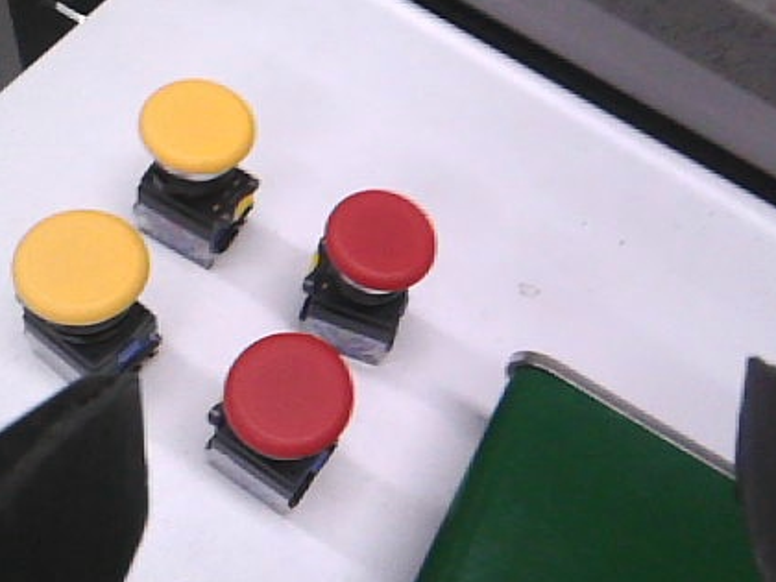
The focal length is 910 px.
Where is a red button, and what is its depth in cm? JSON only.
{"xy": [289, 387], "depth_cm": 26.7}
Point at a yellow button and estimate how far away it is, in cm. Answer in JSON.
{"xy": [80, 263], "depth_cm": 27.1}
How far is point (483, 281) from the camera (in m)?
0.389
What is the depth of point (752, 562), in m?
0.285
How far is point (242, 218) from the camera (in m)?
0.360
